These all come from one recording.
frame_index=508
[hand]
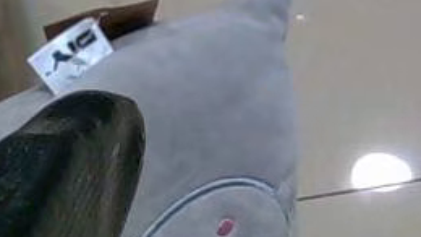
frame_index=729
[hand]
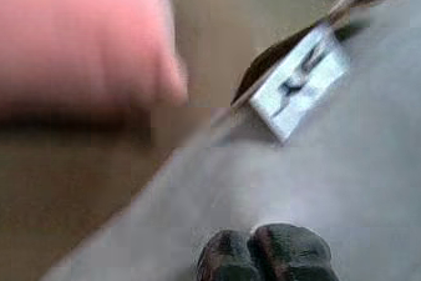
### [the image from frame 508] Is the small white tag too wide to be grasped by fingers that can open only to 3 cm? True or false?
false

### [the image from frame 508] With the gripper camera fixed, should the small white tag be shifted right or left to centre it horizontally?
right

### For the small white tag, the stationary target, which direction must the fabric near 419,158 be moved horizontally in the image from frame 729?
left

